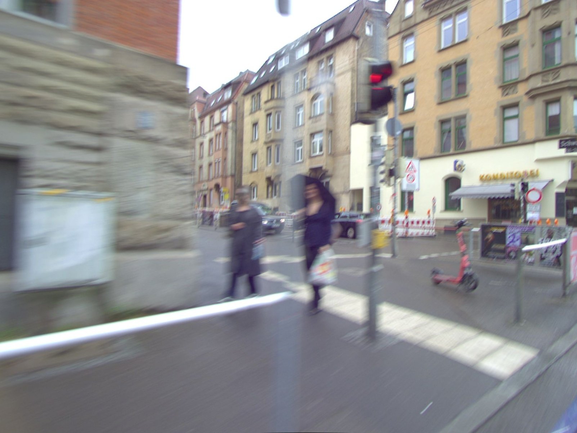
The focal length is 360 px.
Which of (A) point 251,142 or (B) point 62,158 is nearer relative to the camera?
(B) point 62,158

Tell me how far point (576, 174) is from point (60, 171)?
2163cm

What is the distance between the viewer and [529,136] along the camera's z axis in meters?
18.9

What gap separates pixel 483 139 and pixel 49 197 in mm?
22753

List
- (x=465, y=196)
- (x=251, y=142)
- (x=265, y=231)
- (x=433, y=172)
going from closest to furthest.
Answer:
(x=265, y=231) < (x=465, y=196) < (x=433, y=172) < (x=251, y=142)

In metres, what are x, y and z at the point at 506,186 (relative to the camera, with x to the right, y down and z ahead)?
(12.03, -1.60, 19.10)

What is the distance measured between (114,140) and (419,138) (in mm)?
23479

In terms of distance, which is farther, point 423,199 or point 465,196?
point 423,199

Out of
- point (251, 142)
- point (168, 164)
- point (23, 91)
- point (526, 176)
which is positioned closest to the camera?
point (23, 91)

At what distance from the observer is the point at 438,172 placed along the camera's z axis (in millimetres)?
23293

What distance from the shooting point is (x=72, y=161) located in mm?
4256

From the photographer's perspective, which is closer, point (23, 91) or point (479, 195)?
point (23, 91)

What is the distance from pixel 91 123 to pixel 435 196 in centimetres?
2265

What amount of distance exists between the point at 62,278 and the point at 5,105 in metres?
1.85

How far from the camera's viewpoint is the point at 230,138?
47.3 m

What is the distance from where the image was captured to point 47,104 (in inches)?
161

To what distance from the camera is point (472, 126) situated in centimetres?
2155

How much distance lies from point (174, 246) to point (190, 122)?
5666 millimetres

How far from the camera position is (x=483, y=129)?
21.0 metres

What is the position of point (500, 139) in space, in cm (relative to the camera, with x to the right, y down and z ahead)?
(1236, -435, 2022)

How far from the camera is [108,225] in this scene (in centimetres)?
412

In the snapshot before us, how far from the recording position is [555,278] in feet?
24.0

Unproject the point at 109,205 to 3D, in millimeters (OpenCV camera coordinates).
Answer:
(-2130, -124, 4403)
